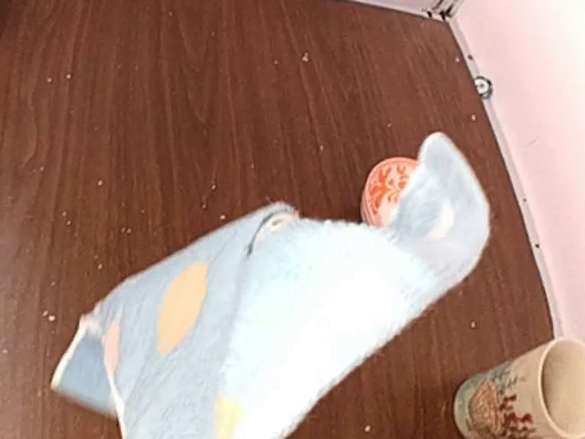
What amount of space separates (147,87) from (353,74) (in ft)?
0.894

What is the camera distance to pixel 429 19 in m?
0.793

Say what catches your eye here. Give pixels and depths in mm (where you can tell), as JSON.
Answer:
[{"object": "mug", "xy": [526, 413], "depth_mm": 398}, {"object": "towel", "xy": [252, 312]}]

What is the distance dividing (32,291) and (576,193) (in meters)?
0.639

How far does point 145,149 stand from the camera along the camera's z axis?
0.515 meters

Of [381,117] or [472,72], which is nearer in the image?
[381,117]

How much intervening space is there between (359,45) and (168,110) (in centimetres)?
30.3

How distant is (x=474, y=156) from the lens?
0.675m

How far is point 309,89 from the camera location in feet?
2.050

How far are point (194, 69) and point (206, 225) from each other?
0.655 ft

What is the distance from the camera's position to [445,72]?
0.737 metres

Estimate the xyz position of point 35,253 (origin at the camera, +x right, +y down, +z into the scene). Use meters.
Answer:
(-0.232, 0.032, 0.431)

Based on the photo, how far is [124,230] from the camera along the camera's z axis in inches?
18.51

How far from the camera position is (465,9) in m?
0.815

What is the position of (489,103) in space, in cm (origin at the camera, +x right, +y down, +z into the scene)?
(30.9, -17.6, 75.5)

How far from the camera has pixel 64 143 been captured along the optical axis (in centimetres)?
48.7

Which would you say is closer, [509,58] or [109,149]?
[109,149]

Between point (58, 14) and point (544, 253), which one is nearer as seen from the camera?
point (58, 14)
